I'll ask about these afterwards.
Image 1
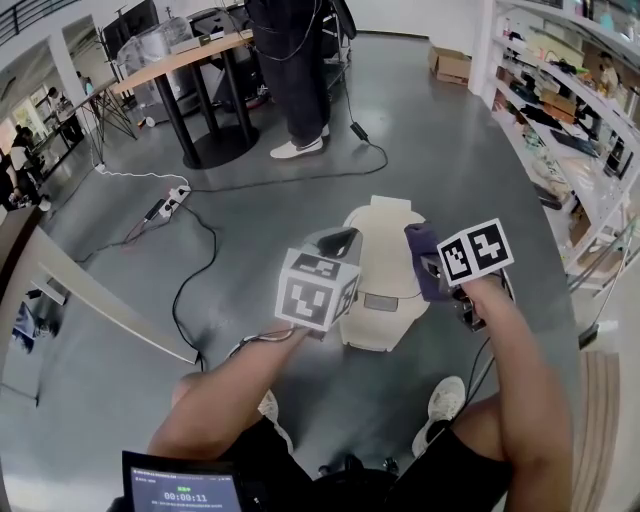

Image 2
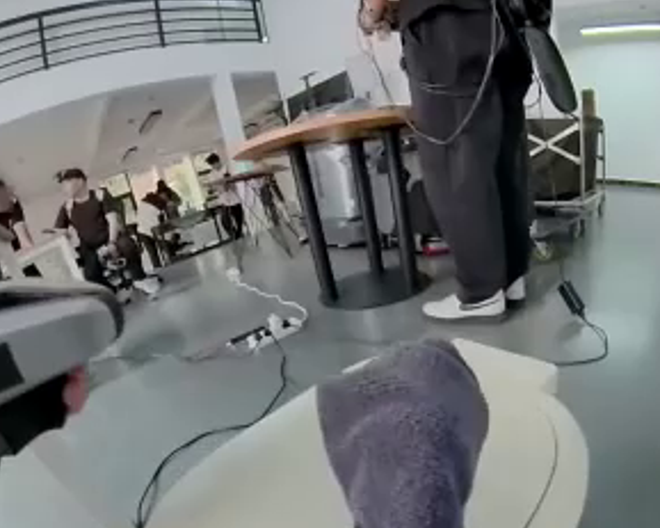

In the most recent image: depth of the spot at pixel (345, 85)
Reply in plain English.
Approximately 3.79 m.
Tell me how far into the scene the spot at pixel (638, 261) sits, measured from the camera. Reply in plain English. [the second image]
Roughly 1.36 m from the viewpoint.
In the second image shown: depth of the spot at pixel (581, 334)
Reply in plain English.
I'd say 0.91 m.
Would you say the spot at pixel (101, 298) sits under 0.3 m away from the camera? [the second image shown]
yep
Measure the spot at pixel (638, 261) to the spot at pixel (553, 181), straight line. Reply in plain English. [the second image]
About 0.90 m apart.
